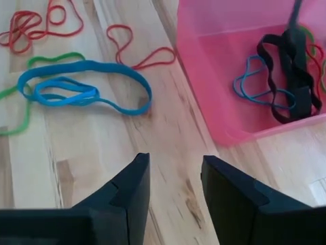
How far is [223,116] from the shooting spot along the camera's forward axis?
0.212m

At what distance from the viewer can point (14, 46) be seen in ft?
0.910

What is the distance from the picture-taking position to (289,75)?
1.022 feet

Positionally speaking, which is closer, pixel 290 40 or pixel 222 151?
pixel 222 151

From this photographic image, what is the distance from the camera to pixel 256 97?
296 millimetres

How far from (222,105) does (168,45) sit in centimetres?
14.9

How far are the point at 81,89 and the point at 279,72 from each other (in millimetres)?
274

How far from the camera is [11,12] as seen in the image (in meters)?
0.299

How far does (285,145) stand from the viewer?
0.275m

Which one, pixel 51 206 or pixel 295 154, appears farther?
pixel 295 154

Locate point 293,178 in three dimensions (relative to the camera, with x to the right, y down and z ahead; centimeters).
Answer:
(15.1, 6.5, 25.9)

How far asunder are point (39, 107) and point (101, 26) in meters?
0.146

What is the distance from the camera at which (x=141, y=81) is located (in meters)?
0.279

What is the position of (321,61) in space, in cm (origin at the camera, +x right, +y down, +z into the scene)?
(24.0, -9.4, 33.9)

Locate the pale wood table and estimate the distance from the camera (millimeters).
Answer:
[92,153], 238 millimeters

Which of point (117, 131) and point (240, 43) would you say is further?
point (240, 43)

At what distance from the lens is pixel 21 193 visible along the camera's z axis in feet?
0.696

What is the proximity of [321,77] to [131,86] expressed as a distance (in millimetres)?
276
